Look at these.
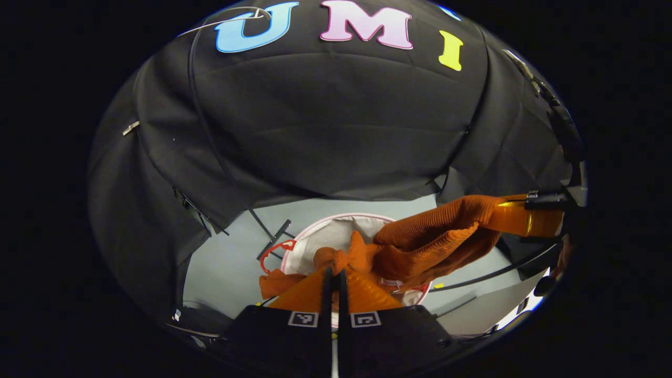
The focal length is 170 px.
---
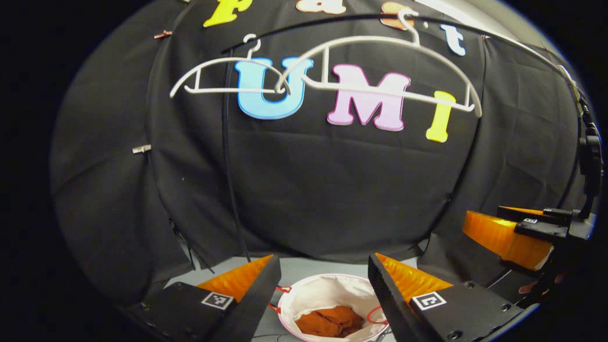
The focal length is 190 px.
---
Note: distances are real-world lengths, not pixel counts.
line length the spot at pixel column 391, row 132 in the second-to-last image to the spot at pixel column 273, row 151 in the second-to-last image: 48.0 cm.
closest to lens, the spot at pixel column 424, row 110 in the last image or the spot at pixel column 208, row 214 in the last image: The spot at pixel column 424, row 110 in the last image.
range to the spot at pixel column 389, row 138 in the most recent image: 74.1 cm.
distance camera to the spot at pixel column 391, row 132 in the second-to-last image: 57.2 cm.
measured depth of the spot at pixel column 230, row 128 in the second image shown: 75.0 cm.
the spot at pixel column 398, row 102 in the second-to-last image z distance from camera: 45.7 cm.
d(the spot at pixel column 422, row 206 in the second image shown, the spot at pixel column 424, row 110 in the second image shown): 60.9 cm.
